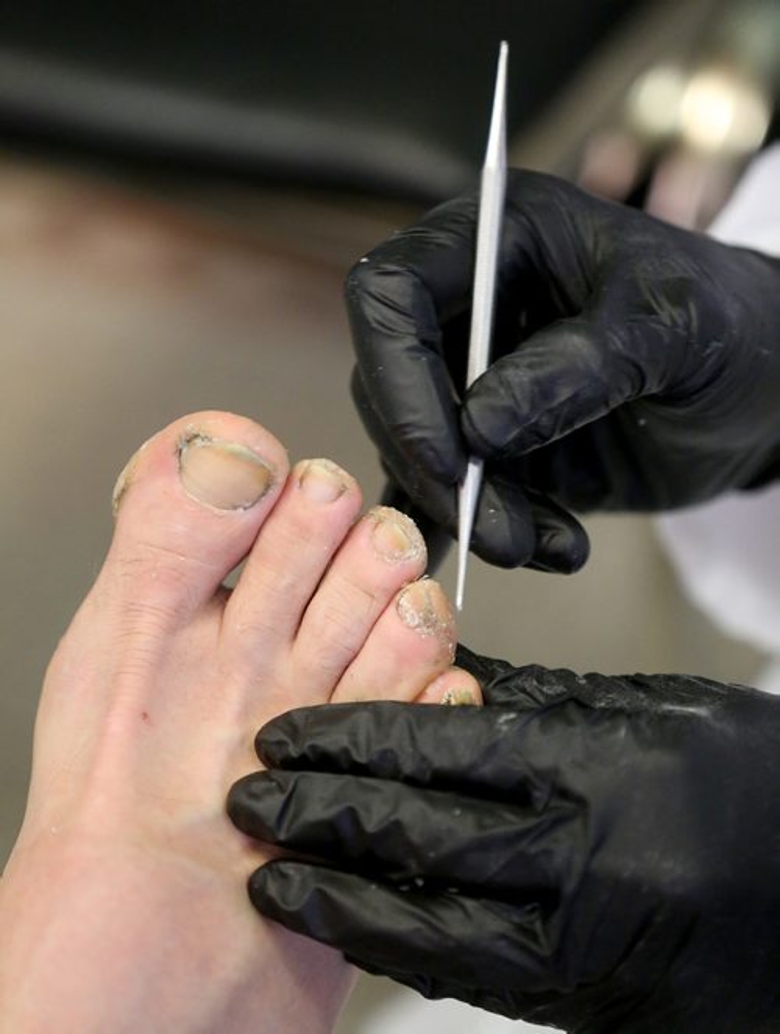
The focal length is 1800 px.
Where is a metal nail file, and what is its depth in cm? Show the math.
Location: (484, 295)
Edges: (460, 609), (503, 42)
Size in pixels = sqrt((503 - 460)^2 + (609 - 42)^2) = 569 px
Real size ≈ 12.0 cm
Depth = focal length * real size / size in pixels = 1800 * 12.0 / 569 = 38.0 cm
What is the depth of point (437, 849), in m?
0.347
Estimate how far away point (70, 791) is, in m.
0.378
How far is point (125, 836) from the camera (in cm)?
37.0
